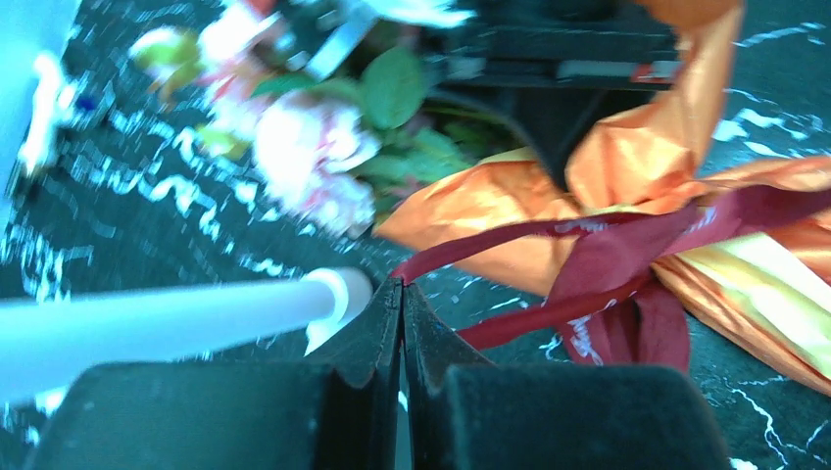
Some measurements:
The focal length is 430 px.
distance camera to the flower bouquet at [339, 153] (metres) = 0.205
